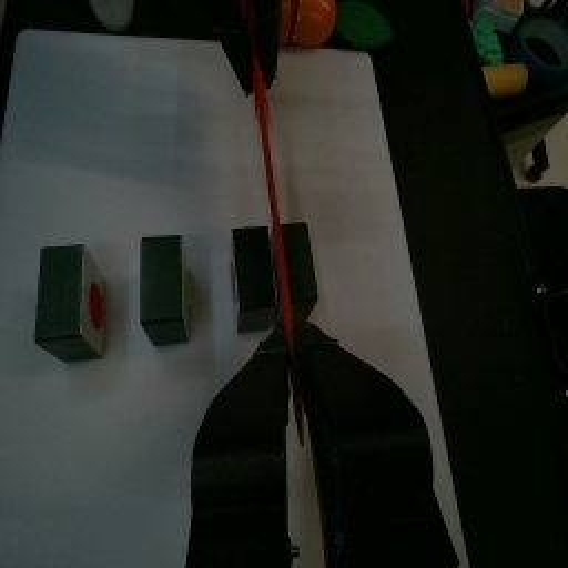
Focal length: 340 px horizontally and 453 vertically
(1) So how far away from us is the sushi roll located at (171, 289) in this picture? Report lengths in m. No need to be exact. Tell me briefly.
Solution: Depth: 0.16 m.
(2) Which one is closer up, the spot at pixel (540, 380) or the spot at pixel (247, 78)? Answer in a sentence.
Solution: I'd say the spot at pixel (247, 78).
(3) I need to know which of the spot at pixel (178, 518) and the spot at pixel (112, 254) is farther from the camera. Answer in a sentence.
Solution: The spot at pixel (112, 254) is the farther one.
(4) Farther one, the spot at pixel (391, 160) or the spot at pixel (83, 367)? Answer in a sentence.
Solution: That would be the spot at pixel (391, 160).
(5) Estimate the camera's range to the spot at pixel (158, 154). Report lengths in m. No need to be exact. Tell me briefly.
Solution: Around 0.23 m.
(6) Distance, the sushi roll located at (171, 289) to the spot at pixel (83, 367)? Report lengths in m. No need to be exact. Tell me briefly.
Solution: Looks like 0.06 m.
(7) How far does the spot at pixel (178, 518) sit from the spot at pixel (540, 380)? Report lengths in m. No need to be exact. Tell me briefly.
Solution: Close to 0.23 m.
